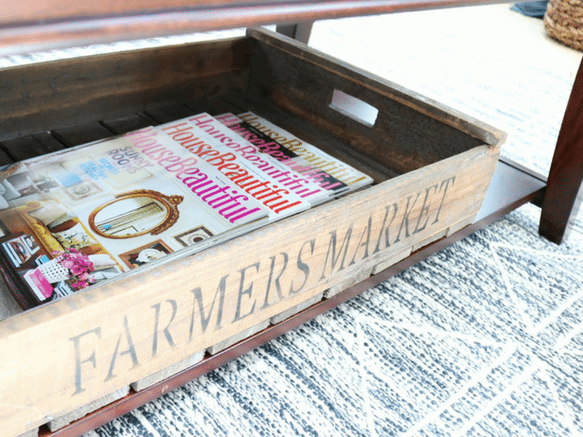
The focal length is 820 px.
In the real scene, the crate side panel at pixel column 392, row 103 and the surface at column 90, row 126 are separated by 37.2 cm, point to point.
The direct distance between the surface at column 468, row 360 and the surface at column 187, row 198 works out to 35.1 cm.
In the comparison between the surface at column 90, row 126 and the surface at column 321, row 397, the closer to the camera is the surface at column 321, row 397.
In this image, the depth of the crate side panel at pixel column 392, row 103 is roughly 98.1 cm.
